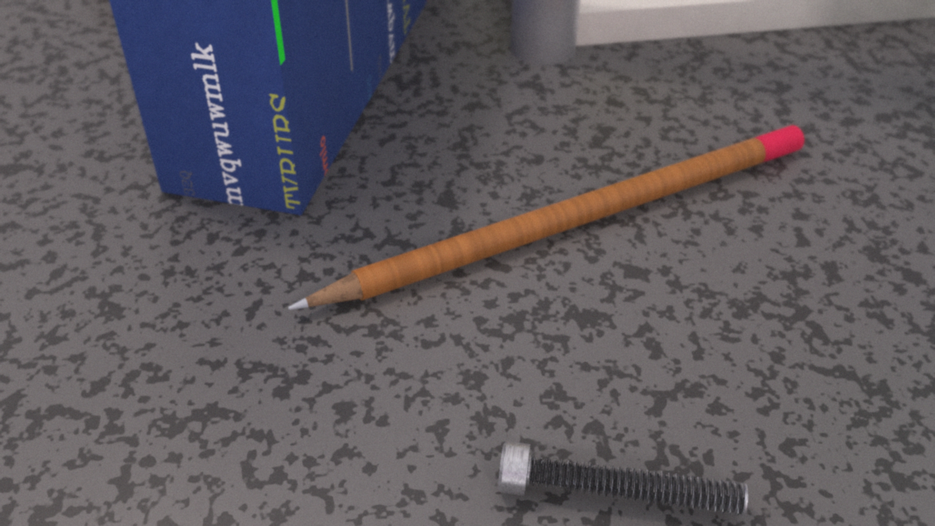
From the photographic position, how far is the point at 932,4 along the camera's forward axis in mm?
304

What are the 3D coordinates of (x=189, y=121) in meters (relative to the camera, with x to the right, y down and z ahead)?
(-0.065, -0.033, 0.211)

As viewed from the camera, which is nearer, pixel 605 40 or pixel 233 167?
pixel 233 167

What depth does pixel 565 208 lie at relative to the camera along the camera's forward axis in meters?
0.22

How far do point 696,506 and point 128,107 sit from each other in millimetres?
192

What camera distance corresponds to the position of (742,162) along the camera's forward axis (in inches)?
9.29

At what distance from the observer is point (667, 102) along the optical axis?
265mm

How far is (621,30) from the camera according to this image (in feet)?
0.95

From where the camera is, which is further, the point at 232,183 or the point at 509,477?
the point at 232,183

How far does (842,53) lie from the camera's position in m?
0.29

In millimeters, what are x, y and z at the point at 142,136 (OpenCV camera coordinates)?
(-90, -35, 248)

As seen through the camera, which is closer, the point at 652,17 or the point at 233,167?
the point at 233,167

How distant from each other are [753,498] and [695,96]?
139 millimetres

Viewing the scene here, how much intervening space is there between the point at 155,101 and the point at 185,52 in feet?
0.06

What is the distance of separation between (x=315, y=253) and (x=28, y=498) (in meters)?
0.08

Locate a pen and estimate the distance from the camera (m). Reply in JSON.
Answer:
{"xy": [553, 219], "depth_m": 0.215}

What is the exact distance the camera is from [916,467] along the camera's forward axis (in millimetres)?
171

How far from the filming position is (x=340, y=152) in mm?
244
